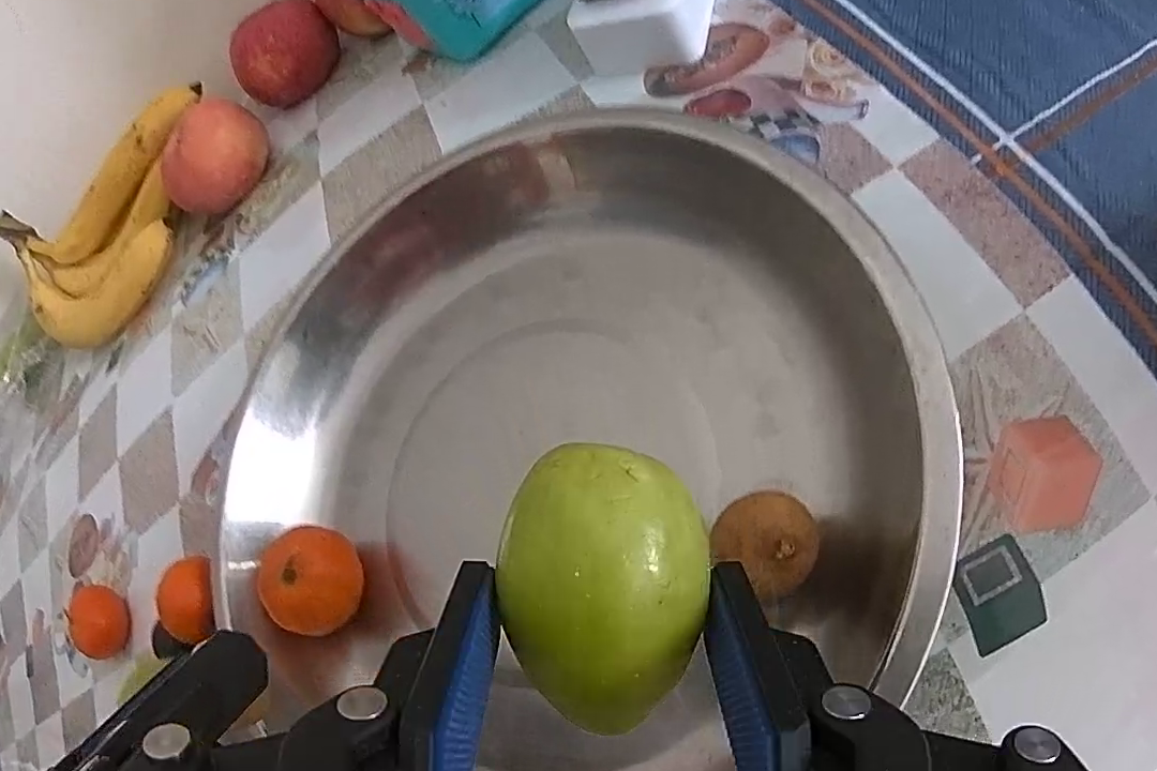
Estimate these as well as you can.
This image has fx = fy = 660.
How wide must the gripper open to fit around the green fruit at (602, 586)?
Roughly 37 mm
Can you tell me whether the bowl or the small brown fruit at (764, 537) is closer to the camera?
The small brown fruit
